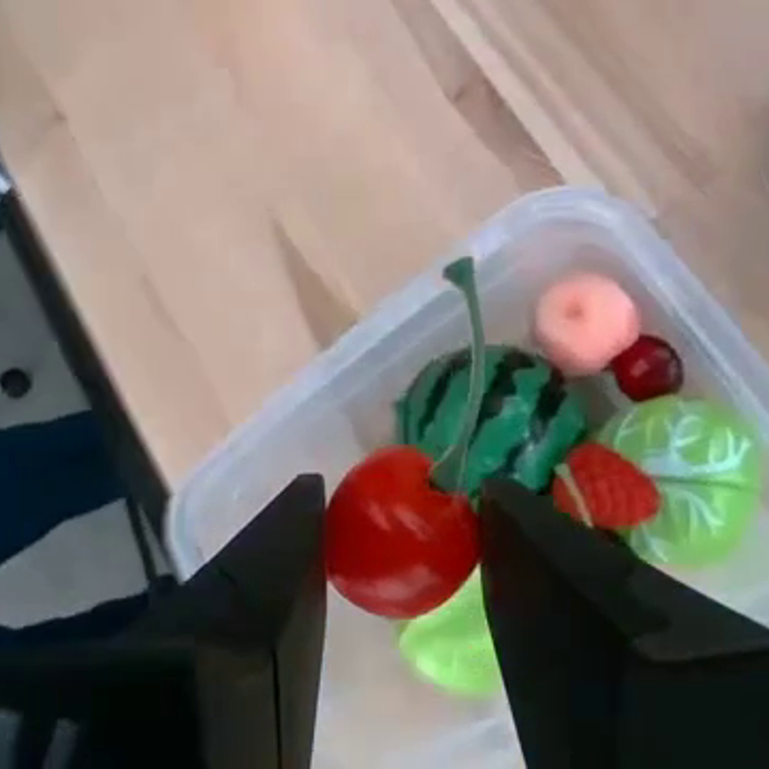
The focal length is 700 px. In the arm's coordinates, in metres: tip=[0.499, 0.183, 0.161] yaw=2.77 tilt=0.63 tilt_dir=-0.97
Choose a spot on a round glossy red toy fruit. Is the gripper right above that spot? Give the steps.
Round glossy red toy fruit: pixel (646, 366)
Spot straight below the gripper: (411, 503)
Error right in the image ~ 0.016 m
Error up in the image ~ 0.021 m
Image right, in the arm's axes = (cos(yaw), sin(yaw)) = (cos(2.77), sin(2.77)) = (-0.932, 0.363)
Image up, in the arm's axes = (-sin(yaw), cos(yaw)) = (-0.363, -0.932)
Move = error right * image right + error up * image up = 0.016 * (-0.932, 0.363) + 0.021 * (-0.363, -0.932) = (-0.023, -0.014) m
Goal = tip + move = (0.499, 0.183) + (-0.023, -0.014) = (0.476, 0.169) m
Distance to move = sqrt((-0.023)**2 + (-0.014)**2) = 0.027 m
Lined up (within 0.02 m)? 0.027 >= 0.02, so no
